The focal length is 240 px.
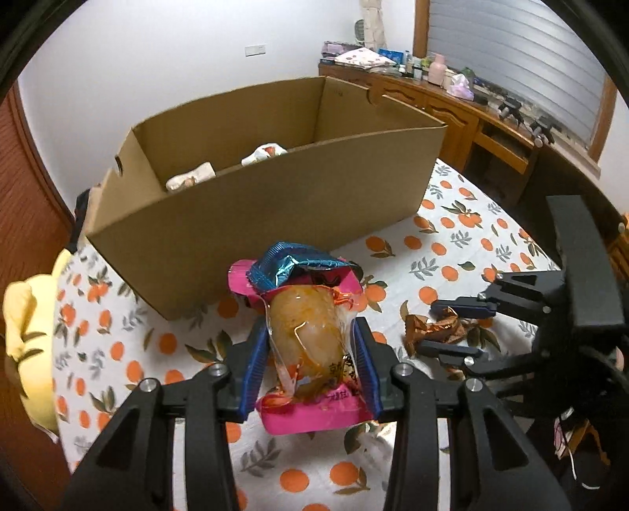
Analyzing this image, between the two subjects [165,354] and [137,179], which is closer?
[165,354]

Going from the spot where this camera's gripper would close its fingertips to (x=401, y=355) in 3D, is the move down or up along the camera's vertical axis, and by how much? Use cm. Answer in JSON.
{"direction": "down", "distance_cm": 4.2}

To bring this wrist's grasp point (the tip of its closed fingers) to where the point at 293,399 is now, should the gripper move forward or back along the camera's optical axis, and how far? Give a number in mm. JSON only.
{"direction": "back", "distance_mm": 39}

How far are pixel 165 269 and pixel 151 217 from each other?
46 mm

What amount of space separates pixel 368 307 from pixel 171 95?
202.6 cm

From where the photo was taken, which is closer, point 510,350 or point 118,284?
point 510,350

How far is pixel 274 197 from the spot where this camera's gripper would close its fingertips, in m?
0.084

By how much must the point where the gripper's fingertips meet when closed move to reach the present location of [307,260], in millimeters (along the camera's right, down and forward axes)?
(-3, -35, 3)

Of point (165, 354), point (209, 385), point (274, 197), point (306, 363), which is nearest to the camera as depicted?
point (209, 385)

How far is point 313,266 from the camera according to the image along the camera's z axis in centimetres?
13.3

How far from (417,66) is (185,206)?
1.941 meters

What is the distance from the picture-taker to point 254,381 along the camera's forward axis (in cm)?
8.2

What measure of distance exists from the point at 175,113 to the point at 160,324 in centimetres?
26.9

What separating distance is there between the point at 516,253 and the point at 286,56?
86.49 inches

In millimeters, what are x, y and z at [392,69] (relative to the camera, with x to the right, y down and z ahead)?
(581, -1382, 1268)

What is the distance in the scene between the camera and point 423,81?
1.194 meters

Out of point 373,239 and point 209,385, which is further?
point 373,239

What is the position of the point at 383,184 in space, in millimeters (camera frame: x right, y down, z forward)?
(63, -68, 202)

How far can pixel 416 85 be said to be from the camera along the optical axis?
1078mm

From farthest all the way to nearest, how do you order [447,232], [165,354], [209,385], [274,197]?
[447,232] > [165,354] > [274,197] > [209,385]

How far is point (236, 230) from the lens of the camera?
0.520 ft

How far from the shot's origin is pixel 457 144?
1.065 metres

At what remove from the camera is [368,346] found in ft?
0.303

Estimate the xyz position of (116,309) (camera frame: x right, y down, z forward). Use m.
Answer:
(-0.216, 0.053, 0.198)

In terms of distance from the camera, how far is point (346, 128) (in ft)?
1.018

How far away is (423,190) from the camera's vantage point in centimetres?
24.6

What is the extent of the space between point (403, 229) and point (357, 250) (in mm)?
68
